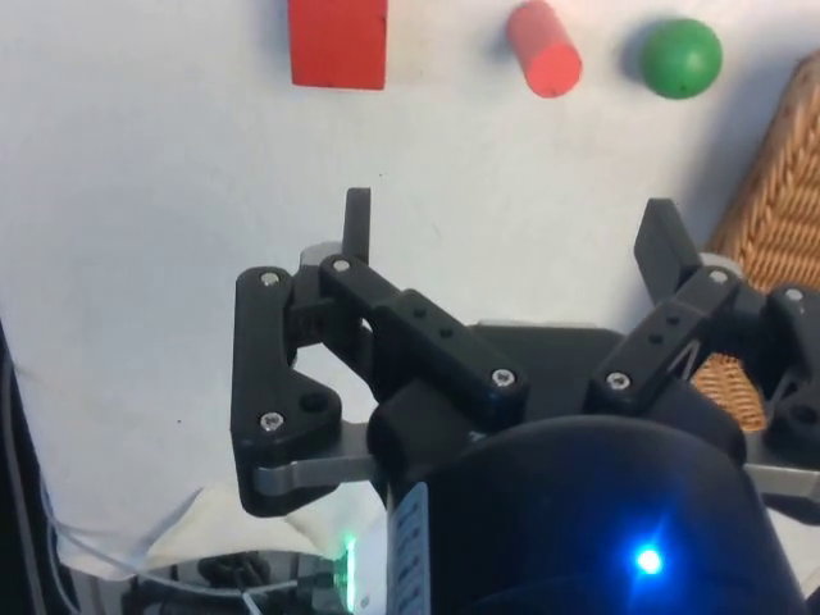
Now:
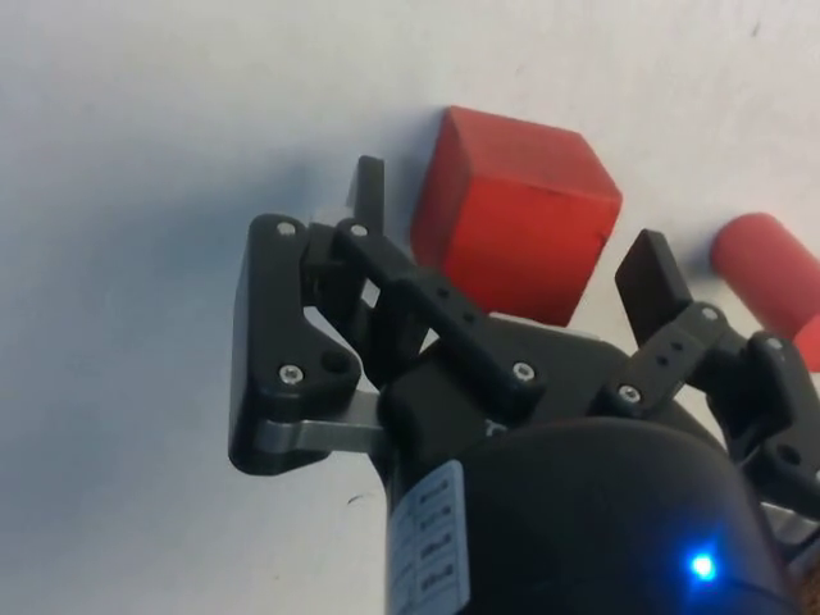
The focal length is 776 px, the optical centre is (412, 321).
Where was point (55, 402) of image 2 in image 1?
[112, 193]
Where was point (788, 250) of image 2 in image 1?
[540, 20]
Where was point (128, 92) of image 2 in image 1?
out of view
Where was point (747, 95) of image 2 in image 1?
out of view
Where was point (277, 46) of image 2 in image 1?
out of view
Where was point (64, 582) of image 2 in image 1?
[147, 329]
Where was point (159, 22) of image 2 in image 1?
out of view
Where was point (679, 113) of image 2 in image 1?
out of view
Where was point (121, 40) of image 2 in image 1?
out of view
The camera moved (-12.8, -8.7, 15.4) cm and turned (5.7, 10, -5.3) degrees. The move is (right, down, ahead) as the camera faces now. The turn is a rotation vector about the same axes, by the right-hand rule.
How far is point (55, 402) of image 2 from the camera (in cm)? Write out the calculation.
Same point in image 1: (112, 193)
Lens distortion: small
Corrected for the turn = (112, 193) rotated by (-5.7, -10, 5.3) degrees = (-40, 228)
Parallax in y = 228 - 402 = -174 px
Pixels from centre = 228 - 321 = -93 px
Depth = (focal length * move down - pixels from centre * move ahead) / parallax = (776 * (-8.7) - (-93) * 15.4) / (-174) = (-6751.2 - (-1432.2)) / (-174) = -5319 / (-174) = 30.6 cm
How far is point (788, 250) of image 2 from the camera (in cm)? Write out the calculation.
Same point in image 1: (540, 20)
Lens distortion: small
Corrected for the turn = (540, 20) rotated by (-5.7, -10, 5.3) degrees = (424, 116)
Parallax in x = 424 - 788 = -364 px
Pixels from centre = 424 - 412 = 12 px
Depth = (focal length * move right - pixels from centre * move ahead) / parallax = (776 * (-12.8) - 12 * 15.4) / (-364) = (-9932.8 - 184.8) / (-364) = -10117.6 / (-364) = 27.8 cm
